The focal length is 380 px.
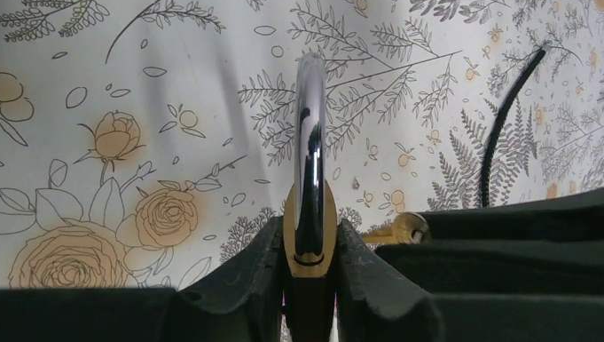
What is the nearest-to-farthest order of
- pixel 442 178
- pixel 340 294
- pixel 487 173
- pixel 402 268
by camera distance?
pixel 340 294 < pixel 402 268 < pixel 442 178 < pixel 487 173

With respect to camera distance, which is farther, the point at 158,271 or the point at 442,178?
the point at 442,178

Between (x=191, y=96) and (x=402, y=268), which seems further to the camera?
(x=191, y=96)

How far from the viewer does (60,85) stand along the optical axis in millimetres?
143

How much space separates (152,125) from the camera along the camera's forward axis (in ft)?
0.528

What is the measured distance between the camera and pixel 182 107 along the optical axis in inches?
6.56

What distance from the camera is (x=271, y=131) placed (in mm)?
191

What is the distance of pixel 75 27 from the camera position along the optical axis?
14.3 cm

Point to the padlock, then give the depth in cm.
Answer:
[309, 226], 9.8 cm

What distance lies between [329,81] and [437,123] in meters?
0.094

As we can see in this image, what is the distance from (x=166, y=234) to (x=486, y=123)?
9.51 inches

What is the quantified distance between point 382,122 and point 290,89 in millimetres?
66

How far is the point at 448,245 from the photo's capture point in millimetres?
130

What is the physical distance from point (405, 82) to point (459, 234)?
118mm

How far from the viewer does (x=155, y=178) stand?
0.163 metres

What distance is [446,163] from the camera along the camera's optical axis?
0.871 feet

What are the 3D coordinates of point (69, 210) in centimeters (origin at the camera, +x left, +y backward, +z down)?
(8.9, -14.8, 1.5)

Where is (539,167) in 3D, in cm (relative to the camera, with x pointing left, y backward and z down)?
(-21.7, -33.8, -0.3)
